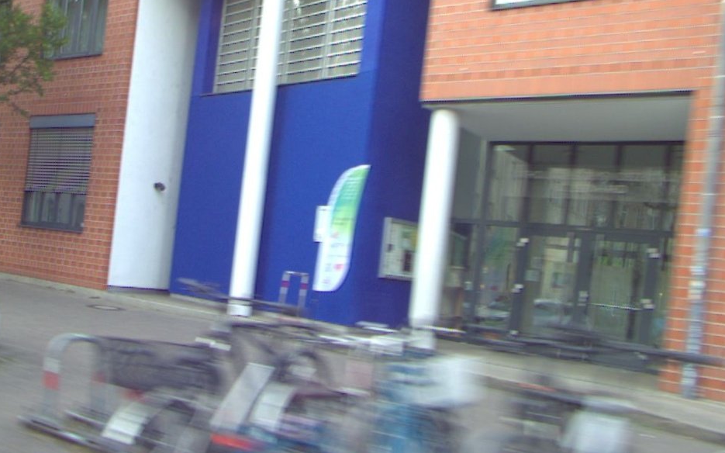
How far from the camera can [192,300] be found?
51.1 feet

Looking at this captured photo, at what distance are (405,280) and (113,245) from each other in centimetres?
619

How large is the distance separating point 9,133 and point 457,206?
1058cm

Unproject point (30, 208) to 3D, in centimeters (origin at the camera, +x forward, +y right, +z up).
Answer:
(1724, -788, 45)

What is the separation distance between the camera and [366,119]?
1308cm

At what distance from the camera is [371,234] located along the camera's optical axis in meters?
13.2

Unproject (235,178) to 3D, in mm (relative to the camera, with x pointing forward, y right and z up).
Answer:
(15109, -2542, 942)

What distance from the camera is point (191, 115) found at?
1626cm

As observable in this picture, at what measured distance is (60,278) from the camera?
16.0 m

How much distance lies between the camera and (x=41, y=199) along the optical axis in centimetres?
1681

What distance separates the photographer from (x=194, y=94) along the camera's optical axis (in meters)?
16.3

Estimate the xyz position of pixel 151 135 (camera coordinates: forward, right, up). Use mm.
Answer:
(16260, -4585, 1932)

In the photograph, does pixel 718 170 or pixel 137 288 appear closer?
pixel 718 170

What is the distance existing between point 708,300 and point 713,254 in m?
0.54

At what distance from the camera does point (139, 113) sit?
52.3 feet

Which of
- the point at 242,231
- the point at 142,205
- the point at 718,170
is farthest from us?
the point at 142,205

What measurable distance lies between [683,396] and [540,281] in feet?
21.4

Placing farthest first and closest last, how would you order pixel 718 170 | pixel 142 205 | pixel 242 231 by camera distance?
pixel 142 205 → pixel 242 231 → pixel 718 170

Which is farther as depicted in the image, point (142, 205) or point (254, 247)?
point (142, 205)

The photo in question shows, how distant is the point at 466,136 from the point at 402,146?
2053 mm

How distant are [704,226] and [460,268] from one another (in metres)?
5.52

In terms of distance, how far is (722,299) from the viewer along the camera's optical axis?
32.9ft
